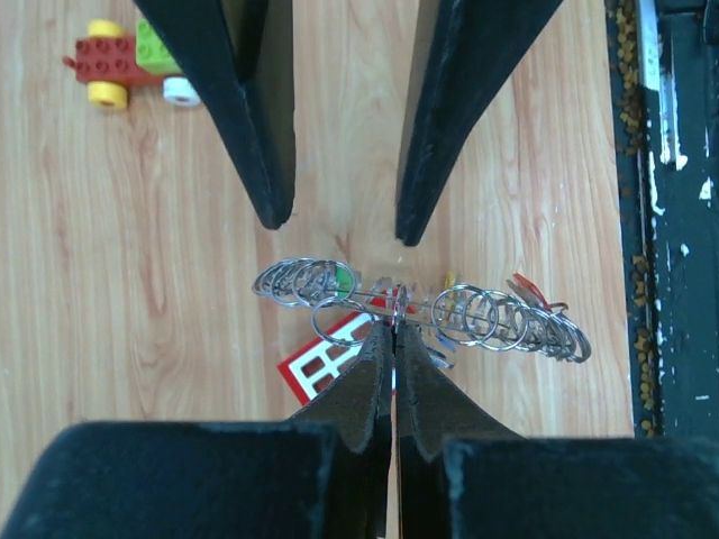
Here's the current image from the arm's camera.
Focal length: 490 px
[request] If you measured straight from the point at (520, 389) to the point at (160, 469) with a ruler, what would you get, in centimeters? Reply in plain English.
[reply] It comes to 34.7 cm.
[request] I'd like to know the distance between the point at (93, 350) and the point at (356, 102). Measure in centimeters. Reply in plain English.
[reply] Looks like 29.4 cm.
[request] How far does the point at (418, 238) lie from the point of view of this shot, in centimeters? Reply in plain English.
[reply] I'd estimate 11.7 cm.
